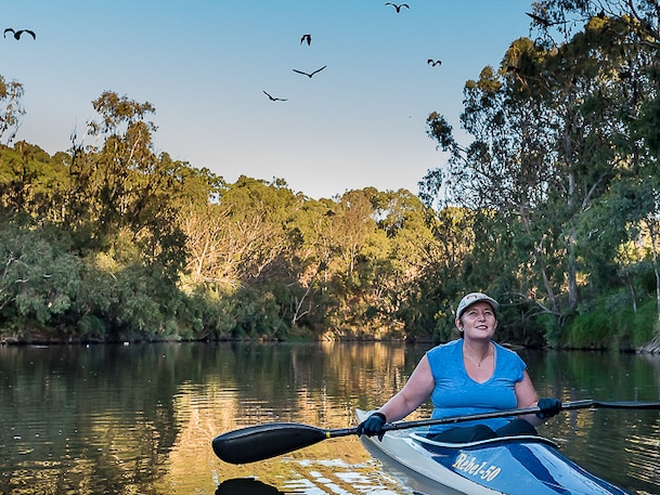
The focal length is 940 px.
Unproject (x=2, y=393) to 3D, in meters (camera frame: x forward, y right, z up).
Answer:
(14.86, -5.26, -2.35)

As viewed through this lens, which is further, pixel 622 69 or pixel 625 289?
pixel 625 289

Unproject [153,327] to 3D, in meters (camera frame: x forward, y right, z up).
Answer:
(45.70, -8.68, -3.94)

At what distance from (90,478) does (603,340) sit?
33192mm

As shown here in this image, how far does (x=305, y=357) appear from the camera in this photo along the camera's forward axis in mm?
32870

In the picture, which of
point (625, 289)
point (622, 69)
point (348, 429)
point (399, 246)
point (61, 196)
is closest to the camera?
point (348, 429)

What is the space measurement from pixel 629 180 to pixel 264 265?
120ft

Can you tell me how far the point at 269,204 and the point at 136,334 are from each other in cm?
3011

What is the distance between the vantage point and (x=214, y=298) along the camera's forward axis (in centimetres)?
5325

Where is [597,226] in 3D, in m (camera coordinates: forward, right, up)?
(30.99, 8.75, 0.67)

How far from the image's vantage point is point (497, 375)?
7110 millimetres

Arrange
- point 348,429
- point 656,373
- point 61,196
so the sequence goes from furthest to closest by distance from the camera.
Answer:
1. point 61,196
2. point 656,373
3. point 348,429

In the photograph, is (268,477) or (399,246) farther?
(399,246)

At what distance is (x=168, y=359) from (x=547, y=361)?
466 inches

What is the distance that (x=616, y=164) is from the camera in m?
36.2

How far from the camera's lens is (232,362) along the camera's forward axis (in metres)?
28.0

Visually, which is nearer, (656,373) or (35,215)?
(656,373)

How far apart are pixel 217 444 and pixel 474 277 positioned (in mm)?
39233

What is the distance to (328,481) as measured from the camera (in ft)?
24.5

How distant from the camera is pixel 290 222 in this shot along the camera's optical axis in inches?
2926

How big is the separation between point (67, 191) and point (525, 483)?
145 ft

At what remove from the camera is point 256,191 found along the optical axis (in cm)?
7532

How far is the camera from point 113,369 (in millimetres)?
22473
